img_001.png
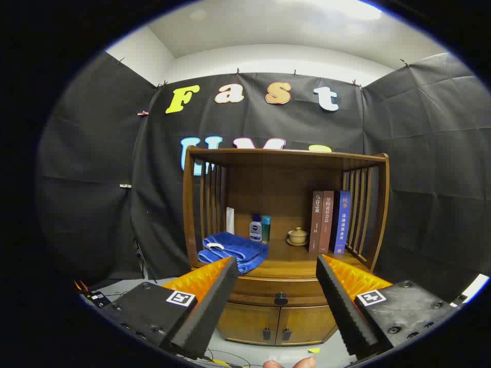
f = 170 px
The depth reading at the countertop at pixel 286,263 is 46.7 centimetres.
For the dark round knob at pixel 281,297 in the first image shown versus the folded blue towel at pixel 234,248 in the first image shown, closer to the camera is the dark round knob.
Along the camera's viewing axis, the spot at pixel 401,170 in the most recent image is 66.2 centimetres out.
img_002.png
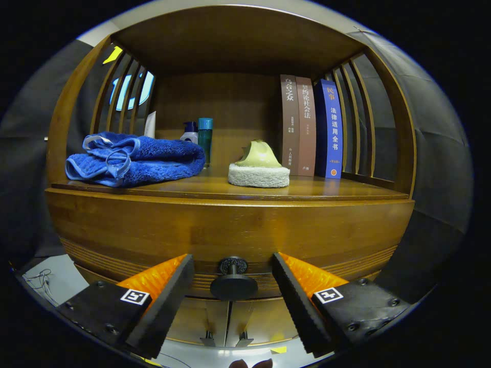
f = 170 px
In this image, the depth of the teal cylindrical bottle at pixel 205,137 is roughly 38.8 centimetres.
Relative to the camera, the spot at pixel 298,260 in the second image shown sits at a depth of 11.8 centimetres.
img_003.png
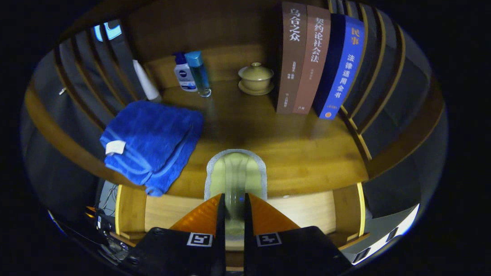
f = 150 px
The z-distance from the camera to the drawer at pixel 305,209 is 28.0 centimetres.
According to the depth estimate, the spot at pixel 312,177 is 22.1 centimetres from the camera.
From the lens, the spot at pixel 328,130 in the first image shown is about 105.1 centimetres away.
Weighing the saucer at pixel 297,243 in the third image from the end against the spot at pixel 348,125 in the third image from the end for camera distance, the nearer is the saucer at pixel 297,243 in the third image from the end.
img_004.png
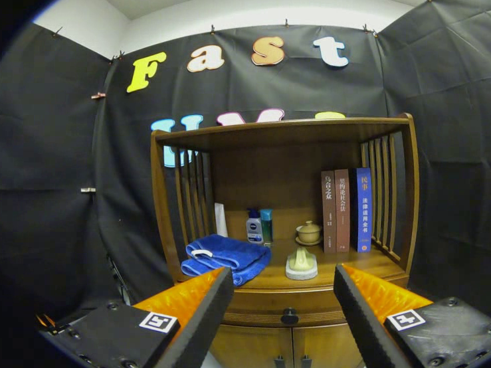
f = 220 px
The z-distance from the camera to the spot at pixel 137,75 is 121.1 centimetres.
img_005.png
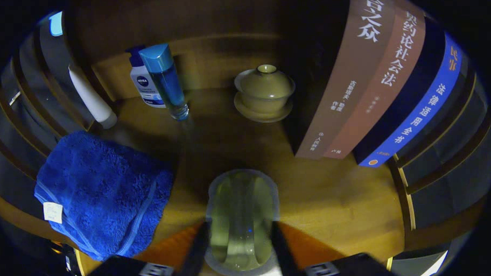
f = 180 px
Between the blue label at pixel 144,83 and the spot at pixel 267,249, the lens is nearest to the spot at pixel 267,249.
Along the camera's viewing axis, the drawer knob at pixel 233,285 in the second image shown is 10.2 centimetres out.
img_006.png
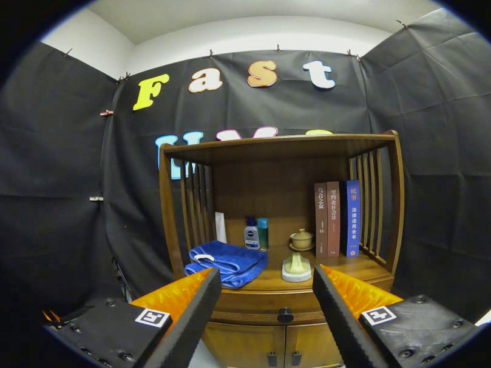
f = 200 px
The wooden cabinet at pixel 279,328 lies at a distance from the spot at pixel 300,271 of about 19.1 centimetres.
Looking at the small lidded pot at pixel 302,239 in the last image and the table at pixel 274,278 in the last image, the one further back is the small lidded pot.
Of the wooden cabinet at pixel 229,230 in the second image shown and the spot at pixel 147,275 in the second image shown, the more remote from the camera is the wooden cabinet at pixel 229,230 in the second image shown.
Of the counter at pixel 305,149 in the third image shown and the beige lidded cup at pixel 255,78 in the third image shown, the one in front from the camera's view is the counter.
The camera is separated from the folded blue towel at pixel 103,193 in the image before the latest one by 12.7 centimetres.
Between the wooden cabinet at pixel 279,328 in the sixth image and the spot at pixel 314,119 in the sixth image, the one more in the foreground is the wooden cabinet at pixel 279,328 in the sixth image.
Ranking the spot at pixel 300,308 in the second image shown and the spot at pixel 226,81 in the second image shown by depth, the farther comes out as the spot at pixel 226,81 in the second image shown.
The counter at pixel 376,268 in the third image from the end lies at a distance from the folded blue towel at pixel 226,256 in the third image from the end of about 36.1 centimetres.
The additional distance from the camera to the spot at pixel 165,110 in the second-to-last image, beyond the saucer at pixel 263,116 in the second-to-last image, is 4.4 centimetres.
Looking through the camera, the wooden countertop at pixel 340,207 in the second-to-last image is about 17.7 centimetres away.
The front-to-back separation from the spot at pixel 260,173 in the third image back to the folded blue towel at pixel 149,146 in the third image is 3.2 centimetres.
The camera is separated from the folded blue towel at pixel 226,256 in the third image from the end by 48.9 centimetres.
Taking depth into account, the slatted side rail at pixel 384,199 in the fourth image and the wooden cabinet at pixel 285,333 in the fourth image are 47.1 centimetres apart.
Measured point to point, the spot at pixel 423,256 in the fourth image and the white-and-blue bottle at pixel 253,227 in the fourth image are 87.3 centimetres apart.
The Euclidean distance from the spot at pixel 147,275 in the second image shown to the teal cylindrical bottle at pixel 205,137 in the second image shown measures 36.6 centimetres.
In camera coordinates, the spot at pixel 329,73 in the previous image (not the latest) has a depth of 11.4 centimetres.
